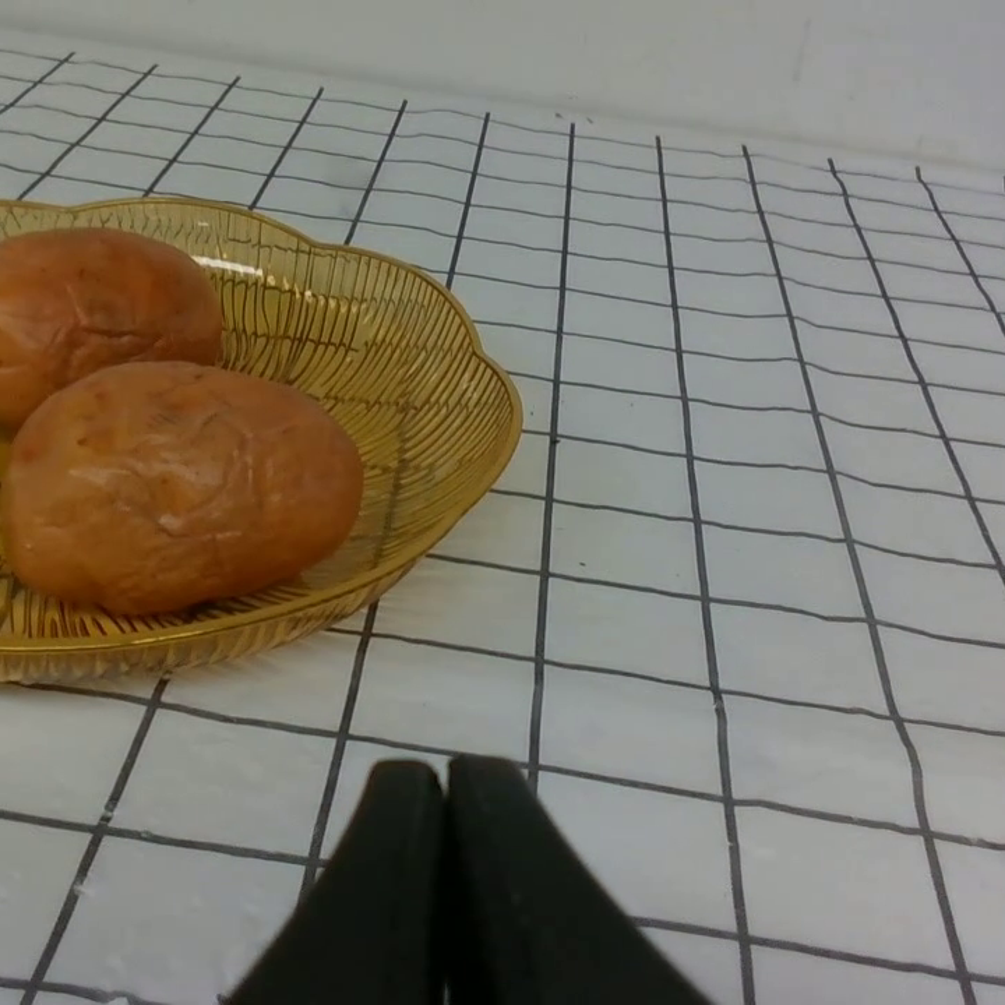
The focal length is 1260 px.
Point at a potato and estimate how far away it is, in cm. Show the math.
Location: (182, 493)
Opposite edges: (2, 488), (362, 488)
Size in the image = 362 − 2 = 360 px
Actual size ≈ 9.3 cm
Distance = focal length × actual size / size in the image = 1260 × 9.3 / 360 = 32.5 cm
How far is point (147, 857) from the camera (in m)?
0.287
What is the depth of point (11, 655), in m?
0.297
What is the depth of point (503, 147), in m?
0.690
